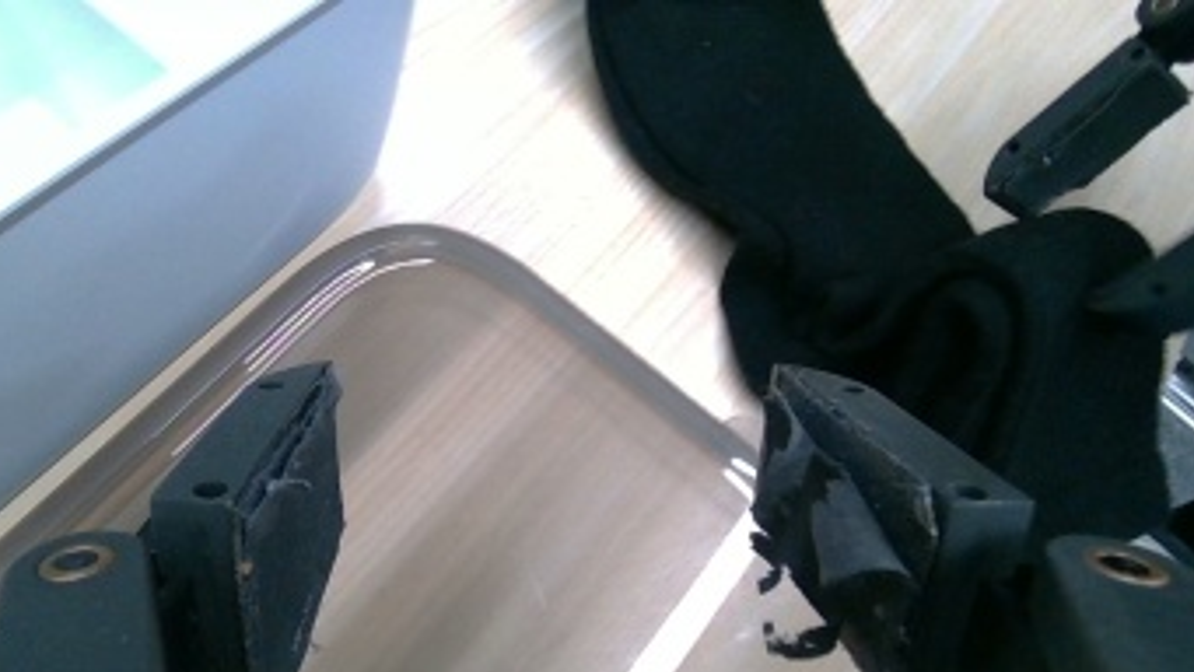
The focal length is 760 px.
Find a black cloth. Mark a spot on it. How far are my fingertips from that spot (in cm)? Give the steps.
Where the fingertips would meet: pixel (565, 470), depth ≈ 11.4 cm
Black cloth: pixel (901, 302), depth ≈ 19.7 cm
Forward = object depth - fingertip depth = 19.7 - 11.4 = 8.3 cm
Right of the fingertips ≈ 9.5 cm
Down from the fingertips ≈ -3.8 cm
Distance = √(forward² + right² + down²) = √(8.3² + 9.5² + (-3.8)²) = 13.2 cm
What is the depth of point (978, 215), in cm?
23.5
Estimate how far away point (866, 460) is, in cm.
8.4
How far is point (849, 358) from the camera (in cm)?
20.2
